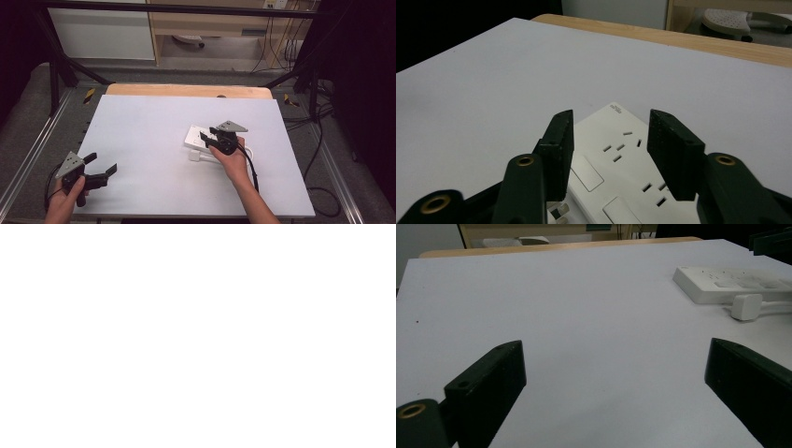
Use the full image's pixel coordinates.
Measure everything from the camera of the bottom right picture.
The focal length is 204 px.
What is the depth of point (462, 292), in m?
0.28
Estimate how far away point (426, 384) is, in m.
0.17
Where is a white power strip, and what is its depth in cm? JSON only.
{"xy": [732, 282], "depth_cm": 33.5}
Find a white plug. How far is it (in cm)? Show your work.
Position in the image: (747, 306)
Endpoints: (731, 307), (760, 307)
Apparent size = 760 - 731 = 29 px
Actual size ≈ 3.9 cm
Depth = focal length * actual size / apparent size = 204 * 3.9 / 29 = 27.4 cm
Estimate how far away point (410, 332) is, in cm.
21.4
